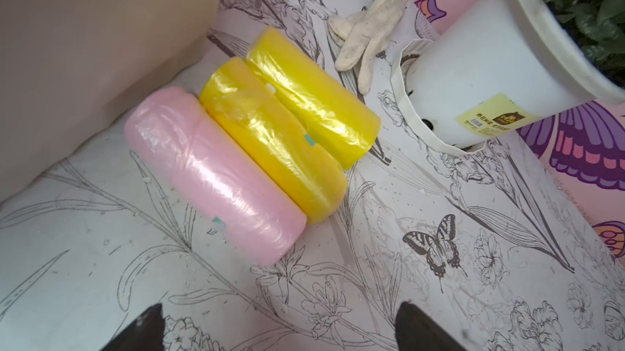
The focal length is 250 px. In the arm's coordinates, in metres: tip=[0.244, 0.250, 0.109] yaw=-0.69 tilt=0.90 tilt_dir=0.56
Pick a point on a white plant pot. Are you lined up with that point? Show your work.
White plant pot: at (506, 71)
Going straight down, the gripper lands at: (232, 304)
Offset right in the picture: about 0.220 m
Offset up in the picture: about 0.187 m
Picture right, in the arm's axes = (cos(yaw), sin(yaw)) = (cos(-0.69), sin(-0.69)) = (0.771, -0.637)
Picture up, in the arm's axes = (-sin(yaw), cos(yaw)) = (0.637, 0.771)
Move = offset right * picture right + offset up * picture up = 0.220 * (0.771, -0.637) + 0.187 * (0.637, 0.771) = (0.289, 0.004) m
Goal = tip + move = (0.244, 0.250) + (0.289, 0.004) = (0.533, 0.254) m
Length of the move = sqrt(0.289^2 + 0.004^2) = 0.289 m
Lined up (within 0.02 m)? 0.289 >= 0.02, so no
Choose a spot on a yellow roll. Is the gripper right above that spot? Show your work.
Yellow roll: at (239, 102)
Going straight down, the gripper lands at: (232, 304)
Offset right in the picture: about -0.016 m, after correcting for the viewing angle (in raw pixels, the point is right of the landing spot)
Offset up in the picture: about 0.127 m
Picture right, in the arm's axes = (cos(yaw), sin(yaw)) = (cos(-0.69), sin(-0.69)) = (0.771, -0.637)
Picture up, in the arm's axes = (-sin(yaw), cos(yaw)) = (0.637, 0.771)
Move = offset right * picture right + offset up * picture up = -0.016 * (0.771, -0.637) + 0.127 * (0.637, 0.771) = (0.069, 0.108) m
Goal = tip + move = (0.244, 0.250) + (0.069, 0.108) = (0.313, 0.358) m
Length of the move = sqrt(0.069^2 + 0.108^2) = 0.128 m
Lined up (within 0.02 m)? 0.128 >= 0.02, so no
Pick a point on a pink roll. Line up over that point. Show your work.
Pink roll: at (178, 140)
Going straight down, the gripper lands at: (232, 304)
Offset right in the picture: about -0.052 m
Offset up in the picture: about 0.092 m
Picture right, in the arm's axes = (cos(yaw), sin(yaw)) = (cos(-0.69), sin(-0.69)) = (0.771, -0.637)
Picture up, in the arm's axes = (-sin(yaw), cos(yaw)) = (0.637, 0.771)
Move = offset right * picture right + offset up * picture up = -0.052 * (0.771, -0.637) + 0.092 * (0.637, 0.771) = (0.019, 0.104) m
Goal = tip + move = (0.244, 0.250) + (0.019, 0.104) = (0.263, 0.354) m
Length of the move = sqrt(0.019^2 + 0.104^2) = 0.106 m
Lined up already (within 0.02 m)? 0.106 >= 0.02, so no
